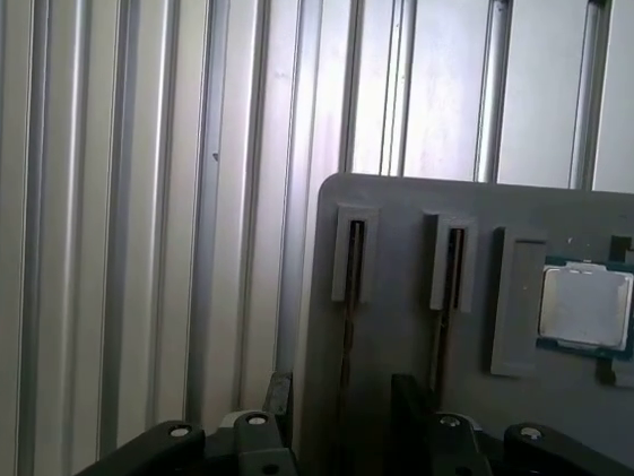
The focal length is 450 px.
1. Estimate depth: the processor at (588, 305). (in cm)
16.9
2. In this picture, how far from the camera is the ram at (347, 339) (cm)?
18.2
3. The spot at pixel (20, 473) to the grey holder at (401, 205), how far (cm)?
21.4
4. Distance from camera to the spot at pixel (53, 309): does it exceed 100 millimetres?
yes
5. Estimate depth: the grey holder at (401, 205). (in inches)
7.1
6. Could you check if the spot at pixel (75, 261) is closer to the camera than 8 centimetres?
no
